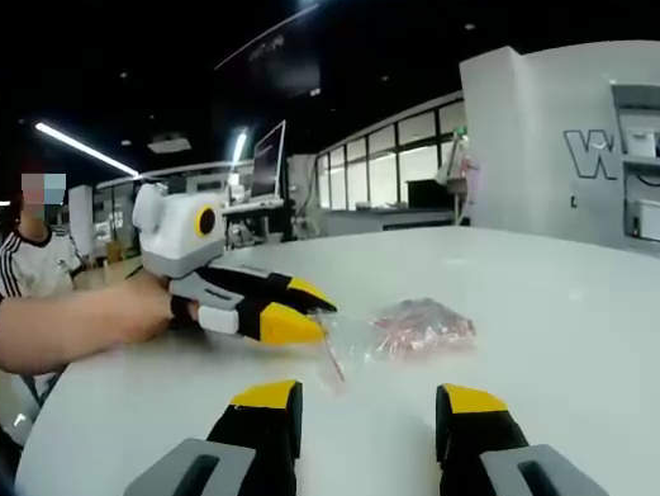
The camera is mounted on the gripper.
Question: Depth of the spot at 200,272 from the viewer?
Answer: Around 226 millimetres.

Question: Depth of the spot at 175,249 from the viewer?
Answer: Around 191 millimetres.

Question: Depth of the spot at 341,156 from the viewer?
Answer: Around 5003 millimetres.

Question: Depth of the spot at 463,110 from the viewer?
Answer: Around 2800 millimetres.

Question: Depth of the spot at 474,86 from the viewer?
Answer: Around 2120 millimetres.

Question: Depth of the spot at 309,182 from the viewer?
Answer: Around 5072 millimetres.

